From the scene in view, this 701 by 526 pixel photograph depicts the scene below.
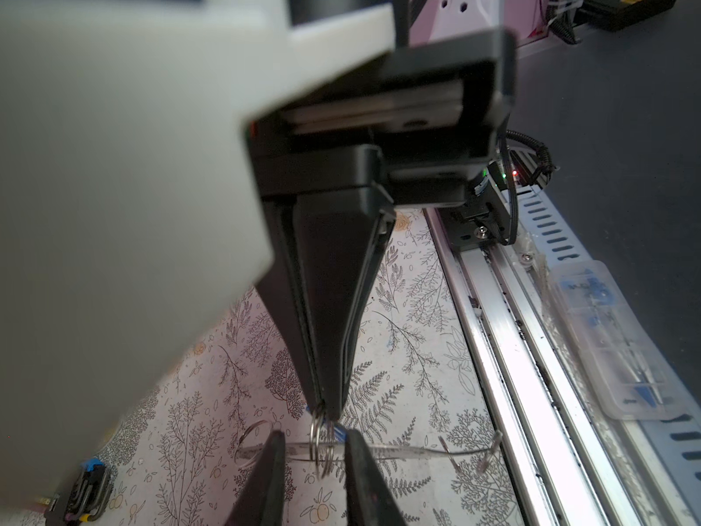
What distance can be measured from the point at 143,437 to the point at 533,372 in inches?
16.27

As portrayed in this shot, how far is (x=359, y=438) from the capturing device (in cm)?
8.6

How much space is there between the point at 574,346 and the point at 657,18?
54.8 centimetres

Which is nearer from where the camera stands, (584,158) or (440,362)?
(440,362)

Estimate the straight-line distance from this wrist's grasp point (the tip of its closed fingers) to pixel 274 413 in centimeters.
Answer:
23.4

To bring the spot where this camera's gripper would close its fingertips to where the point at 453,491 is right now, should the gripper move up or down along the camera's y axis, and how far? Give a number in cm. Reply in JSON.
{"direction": "down", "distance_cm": 11.3}

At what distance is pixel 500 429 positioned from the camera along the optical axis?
257 mm

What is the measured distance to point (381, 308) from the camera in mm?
341

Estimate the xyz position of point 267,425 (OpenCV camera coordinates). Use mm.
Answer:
(-88, 158, 290)

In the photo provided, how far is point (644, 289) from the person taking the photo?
0.296m

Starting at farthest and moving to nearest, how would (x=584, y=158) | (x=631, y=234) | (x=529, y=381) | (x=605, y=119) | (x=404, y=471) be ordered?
(x=605, y=119), (x=584, y=158), (x=631, y=234), (x=529, y=381), (x=404, y=471)

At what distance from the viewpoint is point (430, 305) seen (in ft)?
1.085

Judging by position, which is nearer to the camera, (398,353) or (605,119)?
(398,353)

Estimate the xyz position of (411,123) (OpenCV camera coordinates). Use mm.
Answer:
(14, -32, 76)

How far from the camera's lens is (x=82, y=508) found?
255 mm

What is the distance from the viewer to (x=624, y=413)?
234 mm

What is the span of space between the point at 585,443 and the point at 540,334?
8.3 cm

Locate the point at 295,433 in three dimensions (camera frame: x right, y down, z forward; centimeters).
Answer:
(-5.6, 15.8, 28.0)

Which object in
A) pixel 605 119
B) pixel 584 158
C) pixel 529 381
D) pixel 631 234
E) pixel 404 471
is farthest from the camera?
pixel 605 119

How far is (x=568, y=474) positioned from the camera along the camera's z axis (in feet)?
0.753

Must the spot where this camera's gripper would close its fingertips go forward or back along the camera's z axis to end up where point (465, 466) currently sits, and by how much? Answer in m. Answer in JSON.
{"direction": "forward", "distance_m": 0.152}

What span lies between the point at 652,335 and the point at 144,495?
1.612 feet

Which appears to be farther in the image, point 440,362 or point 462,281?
point 462,281

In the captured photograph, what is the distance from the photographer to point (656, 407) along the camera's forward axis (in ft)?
0.775

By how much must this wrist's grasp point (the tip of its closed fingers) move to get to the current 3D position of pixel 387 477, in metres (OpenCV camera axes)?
(0.042, 0.115, 0.155)

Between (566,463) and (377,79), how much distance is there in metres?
0.288

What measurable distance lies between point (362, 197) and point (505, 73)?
0.117 feet
